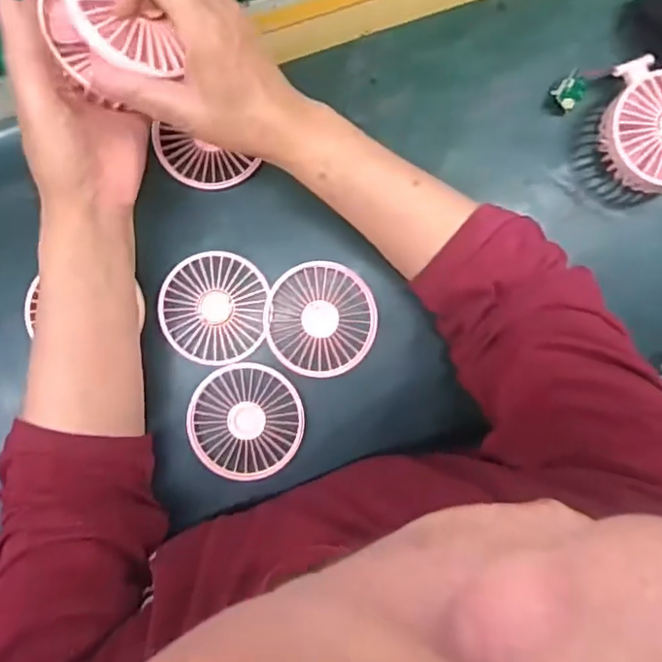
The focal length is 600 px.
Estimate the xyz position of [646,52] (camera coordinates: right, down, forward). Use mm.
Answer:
(253, -222, 481)

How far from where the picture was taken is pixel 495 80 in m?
0.480

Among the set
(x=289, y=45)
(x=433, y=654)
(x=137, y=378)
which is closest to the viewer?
(x=433, y=654)

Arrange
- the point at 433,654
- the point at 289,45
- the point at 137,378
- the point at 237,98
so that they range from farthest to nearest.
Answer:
1. the point at 289,45
2. the point at 137,378
3. the point at 237,98
4. the point at 433,654

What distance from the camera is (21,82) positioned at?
0.315 m

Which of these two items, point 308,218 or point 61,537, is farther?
point 308,218

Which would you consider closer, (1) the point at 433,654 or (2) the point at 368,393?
(1) the point at 433,654

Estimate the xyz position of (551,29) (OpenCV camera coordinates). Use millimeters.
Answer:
(180, -246, 489)

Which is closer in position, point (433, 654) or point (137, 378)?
point (433, 654)

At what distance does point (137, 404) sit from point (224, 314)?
0.094 metres

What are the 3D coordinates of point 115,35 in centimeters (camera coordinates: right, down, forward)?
(-12.1, -16.6, 33.2)

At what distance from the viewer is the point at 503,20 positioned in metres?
0.482

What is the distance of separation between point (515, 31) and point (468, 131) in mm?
90

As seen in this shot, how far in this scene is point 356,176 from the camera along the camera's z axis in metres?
0.390

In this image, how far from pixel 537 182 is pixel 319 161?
0.204 m

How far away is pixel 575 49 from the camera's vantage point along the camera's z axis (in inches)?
19.28

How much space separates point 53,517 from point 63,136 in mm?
233

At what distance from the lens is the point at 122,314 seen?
0.399 m

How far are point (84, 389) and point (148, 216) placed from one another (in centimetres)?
15.7

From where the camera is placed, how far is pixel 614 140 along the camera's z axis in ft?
1.498

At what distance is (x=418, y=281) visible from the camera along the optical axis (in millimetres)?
429

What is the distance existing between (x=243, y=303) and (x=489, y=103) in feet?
0.831

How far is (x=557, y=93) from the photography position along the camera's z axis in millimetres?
481
